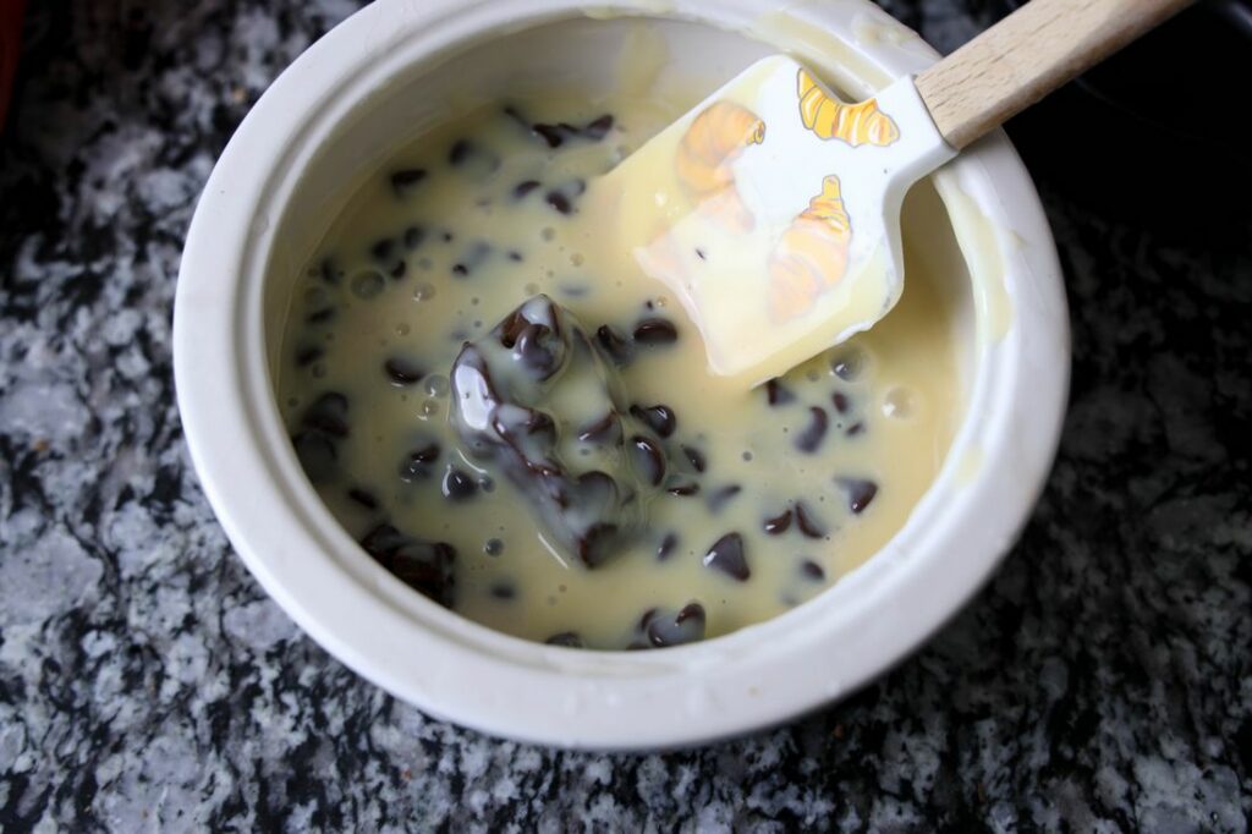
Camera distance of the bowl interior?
The camera is 45.3 centimeters from the bowl interior.

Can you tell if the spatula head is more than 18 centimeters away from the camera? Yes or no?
Yes.

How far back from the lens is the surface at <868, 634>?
Depth: 37.3 centimeters.

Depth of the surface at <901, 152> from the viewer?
40.6 centimeters from the camera.

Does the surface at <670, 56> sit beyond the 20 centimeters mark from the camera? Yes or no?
Yes.

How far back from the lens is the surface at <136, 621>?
That's 44.3 centimeters.

